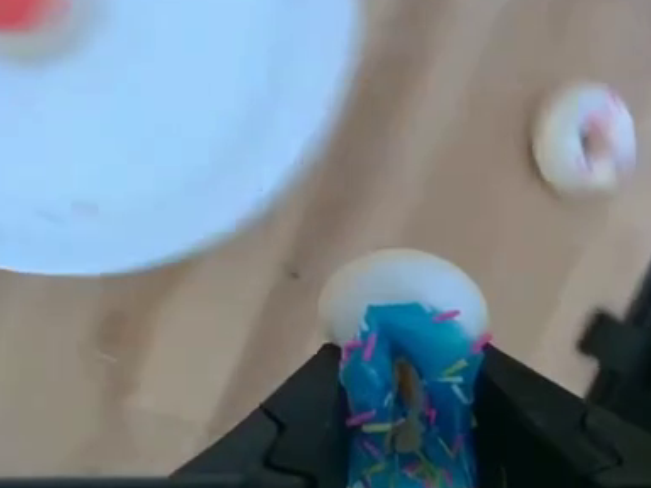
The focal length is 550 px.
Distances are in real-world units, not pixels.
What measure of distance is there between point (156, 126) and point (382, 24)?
101 mm

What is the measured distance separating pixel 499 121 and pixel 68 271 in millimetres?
193

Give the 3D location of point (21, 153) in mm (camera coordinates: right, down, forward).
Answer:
(-115, -34, 213)

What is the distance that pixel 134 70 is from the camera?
220 millimetres

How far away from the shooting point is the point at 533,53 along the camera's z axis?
0.25 m

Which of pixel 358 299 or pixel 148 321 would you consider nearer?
pixel 358 299

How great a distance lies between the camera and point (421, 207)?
0.806 ft

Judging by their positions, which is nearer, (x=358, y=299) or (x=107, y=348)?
(x=358, y=299)

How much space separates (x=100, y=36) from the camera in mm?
215

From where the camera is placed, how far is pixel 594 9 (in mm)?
255

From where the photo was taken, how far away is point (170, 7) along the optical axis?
8.58 inches

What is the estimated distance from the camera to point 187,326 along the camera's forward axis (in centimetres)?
23.0

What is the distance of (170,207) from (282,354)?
0.258 ft

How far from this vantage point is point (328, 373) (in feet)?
0.29

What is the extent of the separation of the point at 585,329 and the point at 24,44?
0.28 metres

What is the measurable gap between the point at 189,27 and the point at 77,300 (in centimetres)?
11.6

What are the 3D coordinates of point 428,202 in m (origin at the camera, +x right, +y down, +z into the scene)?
(0.046, -0.019, 0.246)

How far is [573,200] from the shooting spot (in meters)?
0.26

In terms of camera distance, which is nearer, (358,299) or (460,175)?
(358,299)

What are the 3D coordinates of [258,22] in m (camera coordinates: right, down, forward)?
(-0.027, -0.089, 0.224)

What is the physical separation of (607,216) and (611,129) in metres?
0.05
